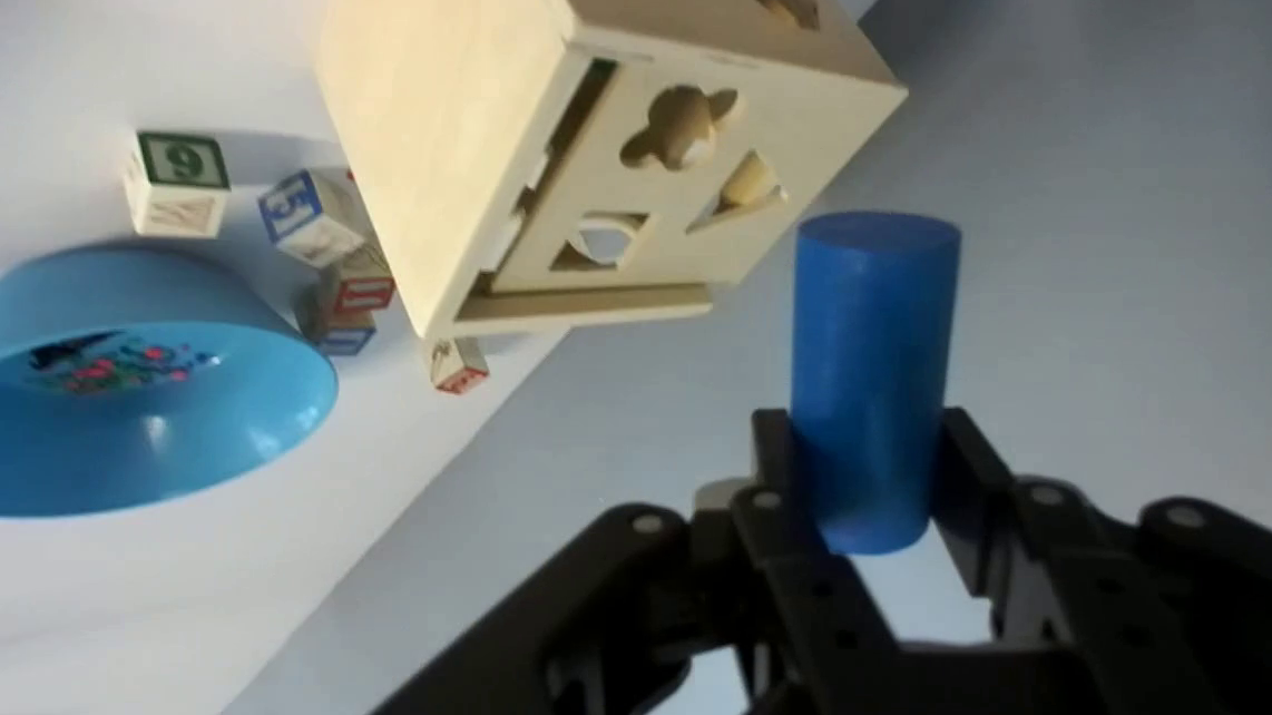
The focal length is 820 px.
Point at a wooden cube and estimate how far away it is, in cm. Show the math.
Pixel: (657, 191)
Opposite edges: (344, 145), (860, 145)
Span in pixels = 860 - 344 = 516 px
Actual span ≈ 20.1 cm
Distance from the camera = focal length * actual span / span in pixels = 820 * 20.1 / 516 = 31.9 cm
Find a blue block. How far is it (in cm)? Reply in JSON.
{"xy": [874, 345], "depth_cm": 14.2}
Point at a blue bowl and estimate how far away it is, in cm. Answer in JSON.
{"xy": [146, 283], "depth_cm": 35.4}
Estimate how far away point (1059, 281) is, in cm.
42.1
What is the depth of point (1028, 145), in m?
0.430
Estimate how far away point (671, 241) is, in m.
0.335
